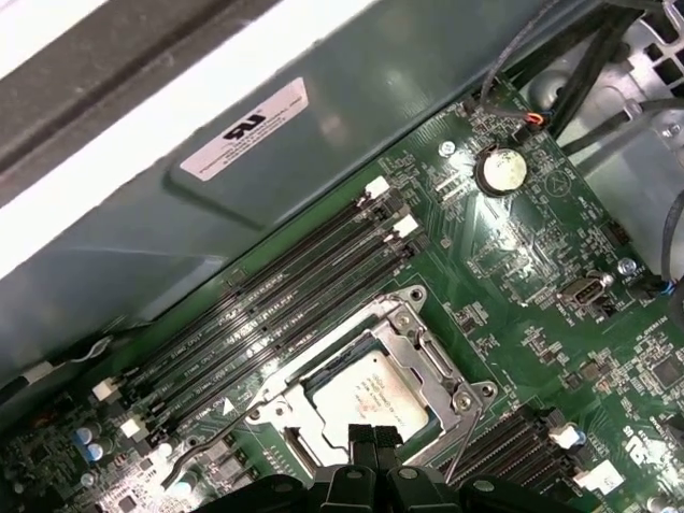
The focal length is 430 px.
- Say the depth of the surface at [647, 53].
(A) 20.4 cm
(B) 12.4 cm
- (A) 20.4 cm
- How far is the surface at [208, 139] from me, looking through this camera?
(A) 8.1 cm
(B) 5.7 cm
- (A) 8.1 cm
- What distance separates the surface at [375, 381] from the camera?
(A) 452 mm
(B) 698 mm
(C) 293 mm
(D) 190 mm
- (D) 190 mm
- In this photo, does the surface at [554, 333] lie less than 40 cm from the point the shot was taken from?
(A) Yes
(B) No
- (A) Yes
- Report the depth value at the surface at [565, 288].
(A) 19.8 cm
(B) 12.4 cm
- (A) 19.8 cm
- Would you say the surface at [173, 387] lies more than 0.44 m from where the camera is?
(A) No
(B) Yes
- (A) No
